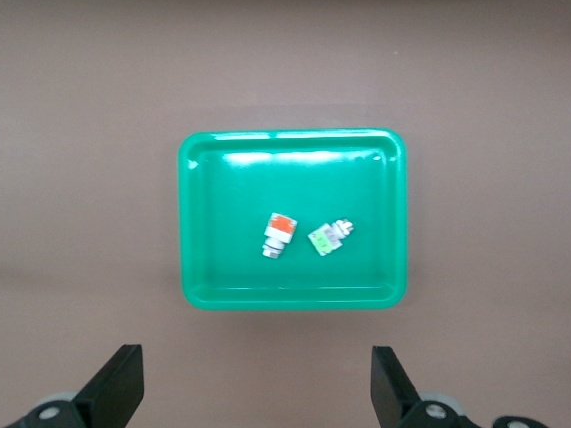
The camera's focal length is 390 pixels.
The Euclidean distance from the gripper fingertips to the green tray at (318, 176) is 444mm.
